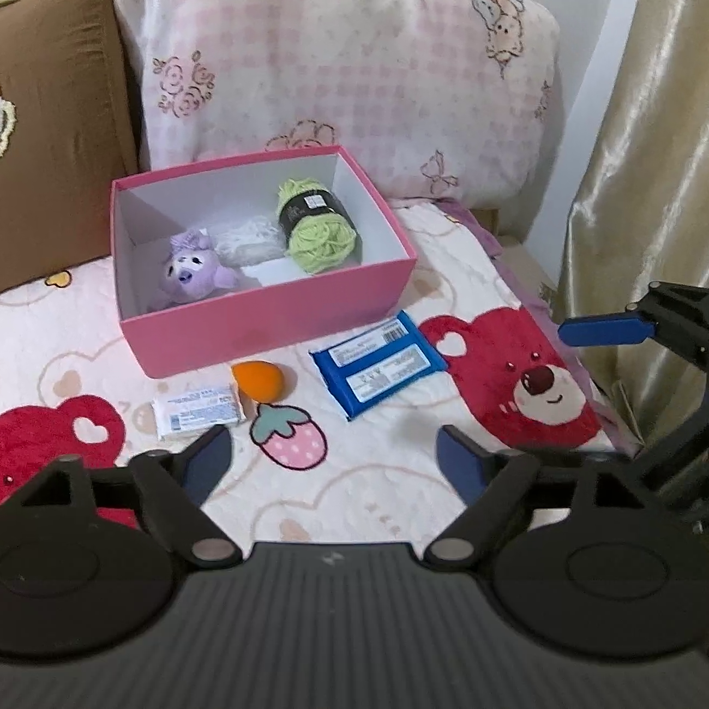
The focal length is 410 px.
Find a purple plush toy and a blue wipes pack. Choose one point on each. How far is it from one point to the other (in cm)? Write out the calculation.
Purple plush toy: at (194, 271), depth ≈ 41.7 cm
Blue wipes pack: at (367, 367), depth ≈ 41.7 cm
Difference across the image ≈ 21.0 cm
Depth difference = 41.7 - 41.7 = 0.0 cm
Straight-line distance = √(difference across the image² + depth difference²) = √(21.0² + 0.0²) = 21.0 cm
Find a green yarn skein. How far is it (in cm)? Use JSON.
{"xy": [321, 242], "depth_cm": 43.5}
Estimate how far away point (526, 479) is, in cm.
8.2
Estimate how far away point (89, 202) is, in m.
0.386
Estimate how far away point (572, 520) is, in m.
0.061
